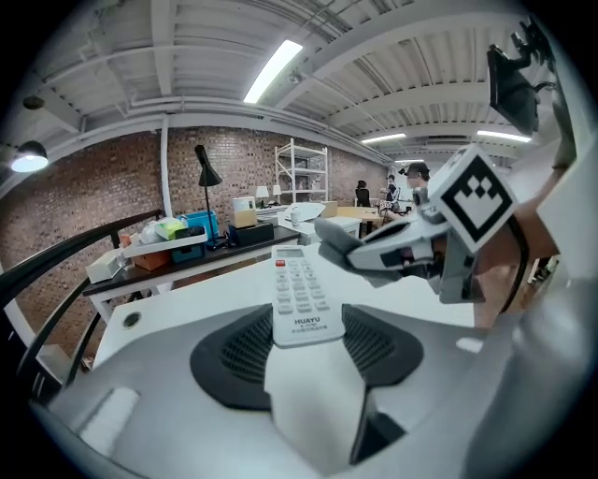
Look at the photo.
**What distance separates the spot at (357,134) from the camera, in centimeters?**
375.2

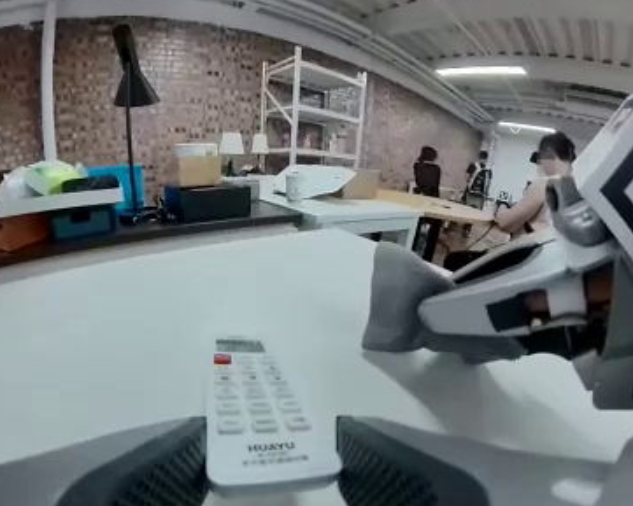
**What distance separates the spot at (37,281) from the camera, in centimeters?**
24.3

